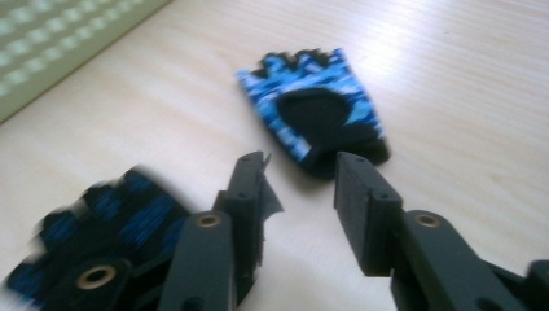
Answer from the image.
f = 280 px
Say how far the darker glove at 97,227 is from the surface at 534,166. In metres, please. No need to be exact.
=> 0.28 m.
How much distance separates the camera from the darker glove at 97,227 in metres? No need to be exact.
=> 0.15 m.
Work out how far the surface at 51,205 is from the camera's viewpoint. In metres, please. No need to be exact.
=> 0.17 m.
